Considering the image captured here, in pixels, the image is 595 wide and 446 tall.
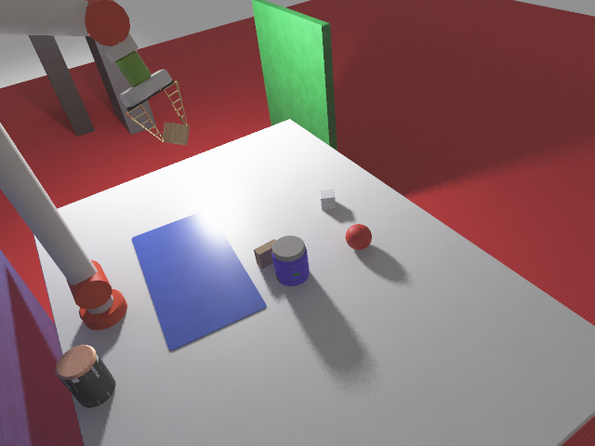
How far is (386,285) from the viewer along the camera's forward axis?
1.046m

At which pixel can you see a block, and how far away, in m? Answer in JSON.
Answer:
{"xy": [327, 199], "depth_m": 1.258}

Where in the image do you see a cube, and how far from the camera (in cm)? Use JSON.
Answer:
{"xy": [176, 133], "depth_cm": 92.6}

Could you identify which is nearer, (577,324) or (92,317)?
(577,324)

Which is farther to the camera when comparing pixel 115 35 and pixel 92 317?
pixel 92 317

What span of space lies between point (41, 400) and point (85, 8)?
36.16 inches

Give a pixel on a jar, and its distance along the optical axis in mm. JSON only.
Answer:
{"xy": [290, 260], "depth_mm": 1017}

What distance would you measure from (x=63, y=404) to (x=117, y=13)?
1.071 m

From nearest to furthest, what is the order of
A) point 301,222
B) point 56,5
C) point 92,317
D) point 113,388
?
point 56,5
point 113,388
point 92,317
point 301,222

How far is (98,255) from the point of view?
1.232 metres

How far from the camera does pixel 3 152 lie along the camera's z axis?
2.474 feet

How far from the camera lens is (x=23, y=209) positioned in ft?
2.693

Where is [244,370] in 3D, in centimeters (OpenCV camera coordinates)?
(-10.8, 29.8, 91.5)

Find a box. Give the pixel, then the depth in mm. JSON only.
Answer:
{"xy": [264, 254], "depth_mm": 1106}

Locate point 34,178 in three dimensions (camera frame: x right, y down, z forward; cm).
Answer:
(-47.6, -8.0, 81.9)

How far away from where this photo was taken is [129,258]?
3.968ft

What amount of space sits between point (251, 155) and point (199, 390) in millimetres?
866

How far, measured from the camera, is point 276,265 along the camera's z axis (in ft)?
3.413

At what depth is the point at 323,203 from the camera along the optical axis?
1.268 m

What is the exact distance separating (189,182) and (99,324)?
0.579 metres

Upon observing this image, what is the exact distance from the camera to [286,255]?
1016 mm
